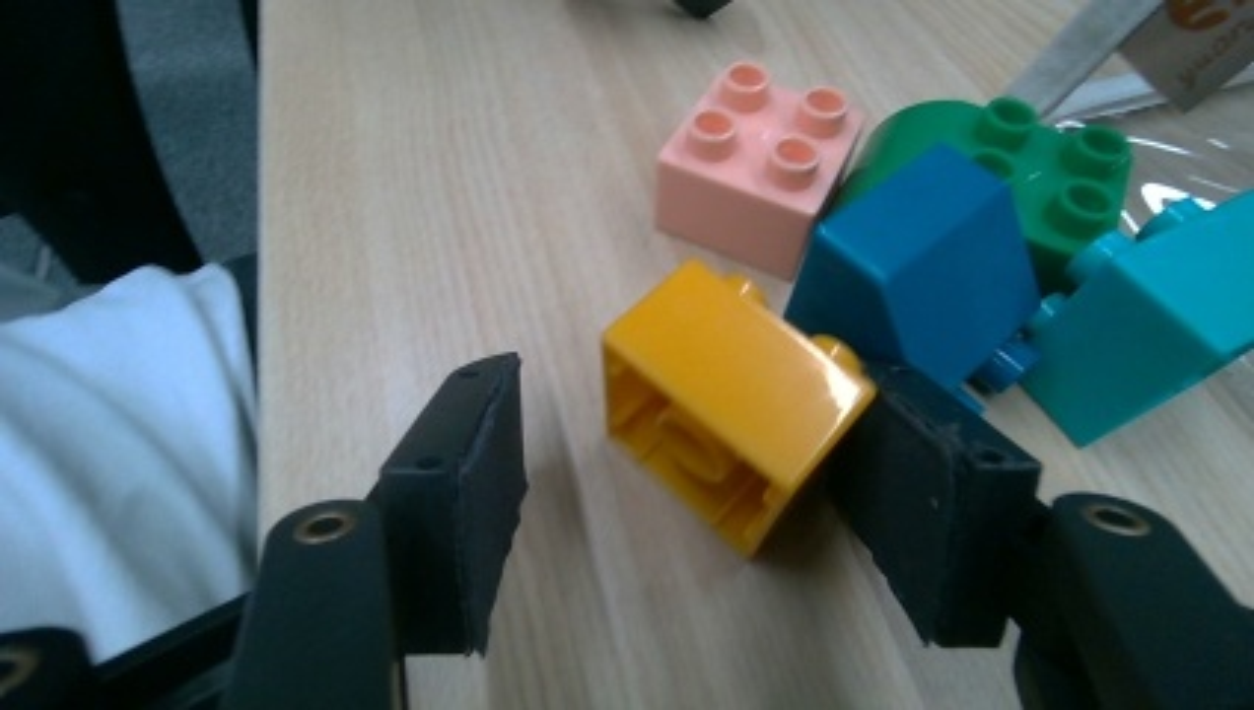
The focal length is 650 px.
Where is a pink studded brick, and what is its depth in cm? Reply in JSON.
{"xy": [761, 164], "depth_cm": 11.9}
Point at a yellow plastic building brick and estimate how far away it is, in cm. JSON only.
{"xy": [731, 400], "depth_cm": 7.5}
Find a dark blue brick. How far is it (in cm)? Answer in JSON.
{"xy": [921, 267], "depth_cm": 9.2}
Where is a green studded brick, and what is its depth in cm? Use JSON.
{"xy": [1054, 167], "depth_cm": 11.7}
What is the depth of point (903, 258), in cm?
9.1
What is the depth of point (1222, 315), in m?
0.09
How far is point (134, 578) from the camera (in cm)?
12.4
